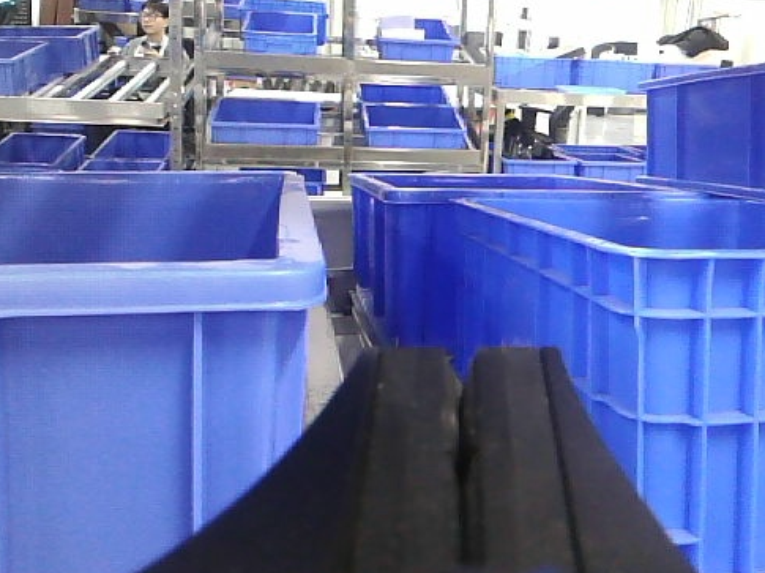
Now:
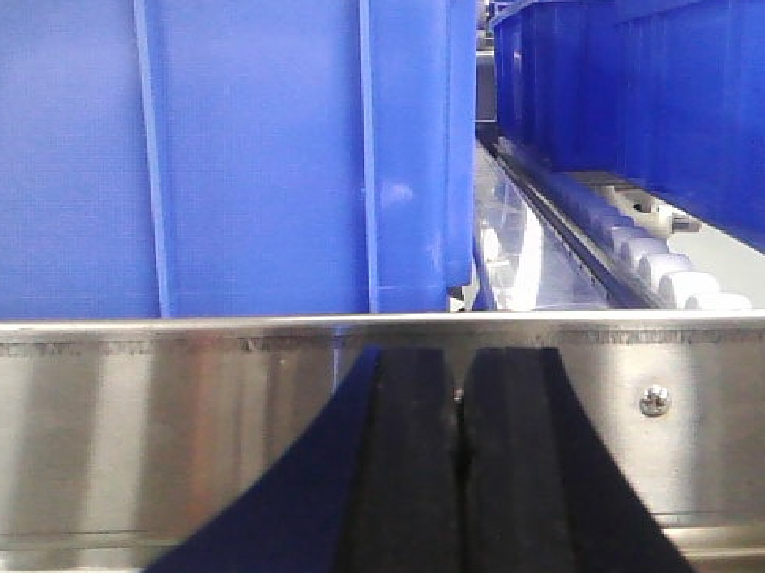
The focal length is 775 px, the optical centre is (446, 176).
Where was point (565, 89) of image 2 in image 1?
[414, 277]
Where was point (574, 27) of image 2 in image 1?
[422, 222]
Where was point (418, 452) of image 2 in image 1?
on the gripper
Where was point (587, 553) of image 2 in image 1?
on the gripper
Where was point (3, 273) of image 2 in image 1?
out of view
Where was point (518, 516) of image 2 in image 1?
on the gripper
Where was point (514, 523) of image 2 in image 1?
on the gripper
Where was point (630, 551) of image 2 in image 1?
on the gripper
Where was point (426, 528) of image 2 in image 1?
on the gripper
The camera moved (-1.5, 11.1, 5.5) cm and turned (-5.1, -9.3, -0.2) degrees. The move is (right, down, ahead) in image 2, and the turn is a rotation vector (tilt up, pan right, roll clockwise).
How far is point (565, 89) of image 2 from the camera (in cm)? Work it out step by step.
Same point in image 1: (414, 277)
Lens distortion: small
Corrected for the turn = (414, 277) rotated by (5.1, 9.3, 0.2) degrees = (540, 208)
Shift in y = 208 − 89 = 119 px
Pixels from centre = 208 − 176 = 32 px
Depth = (focal length × move down − pixels from centre × move ahead) ÷ shift = (775 × 11.1 − 32 × 5.5) ÷ 119 = (8602.5 − 176) ÷ 119 = 8426.5 ÷ 119 = 70.8 cm
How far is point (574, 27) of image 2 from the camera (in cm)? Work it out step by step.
Same point in image 1: (422, 222)
Lens distortion: small
Corrected for the turn = (422, 222) rotated by (5.1, 9.3, 0.2) degrees = (548, 153)
Shift in y = 153 − 27 = 126 px
Pixels from centre = 153 − 176 = -23 px
Depth = (focal length × move down − pixels from centre × move ahead) ÷ shift = (775 × 11.1 − (-23) × 5.5) ÷ 126 = (8602.5 − (-126.5)) ÷ 126 = 8729 ÷ 126 = 69.3 cm
